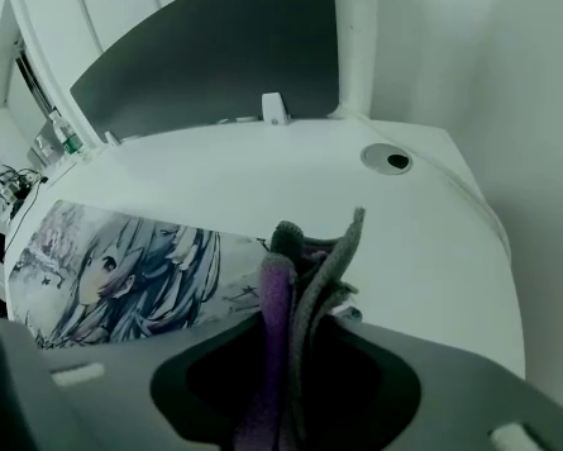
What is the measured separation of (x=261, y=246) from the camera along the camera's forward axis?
17.5 centimetres

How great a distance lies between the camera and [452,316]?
0.10m

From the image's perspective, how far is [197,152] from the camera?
31.8 centimetres

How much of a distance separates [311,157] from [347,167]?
0.05 meters

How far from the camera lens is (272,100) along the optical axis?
290 millimetres

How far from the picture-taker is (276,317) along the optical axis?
0.09 meters

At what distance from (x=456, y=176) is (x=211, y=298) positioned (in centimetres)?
30.3

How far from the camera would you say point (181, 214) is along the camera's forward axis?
223mm

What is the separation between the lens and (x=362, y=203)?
184 mm

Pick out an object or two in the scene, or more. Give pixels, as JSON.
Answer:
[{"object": "bunched purple-grey cloth", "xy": [286, 295]}]

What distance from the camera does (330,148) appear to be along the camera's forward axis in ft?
0.82

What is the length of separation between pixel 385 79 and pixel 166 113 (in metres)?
0.47

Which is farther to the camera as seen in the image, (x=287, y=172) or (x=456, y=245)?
(x=287, y=172)

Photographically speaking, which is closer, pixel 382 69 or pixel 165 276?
pixel 165 276

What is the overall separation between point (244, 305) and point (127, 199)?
0.952 feet

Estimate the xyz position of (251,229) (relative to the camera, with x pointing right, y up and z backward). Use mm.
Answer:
(-30, -4, -189)

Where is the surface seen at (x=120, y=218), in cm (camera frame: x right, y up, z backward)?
(-24.9, 0.9, -24.9)

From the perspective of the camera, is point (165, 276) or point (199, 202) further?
point (199, 202)
